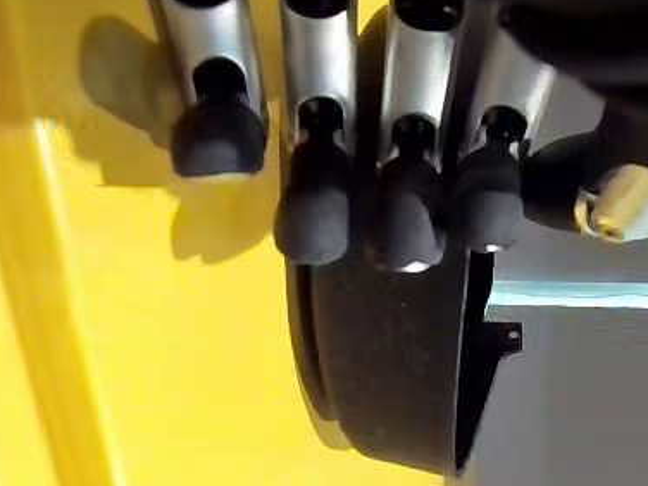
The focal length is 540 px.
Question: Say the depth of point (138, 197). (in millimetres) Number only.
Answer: 99

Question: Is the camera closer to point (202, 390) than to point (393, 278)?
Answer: Yes.

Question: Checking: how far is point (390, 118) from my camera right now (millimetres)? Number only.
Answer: 102

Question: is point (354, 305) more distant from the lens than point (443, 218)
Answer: Yes.

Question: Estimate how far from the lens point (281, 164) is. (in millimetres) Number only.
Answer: 143

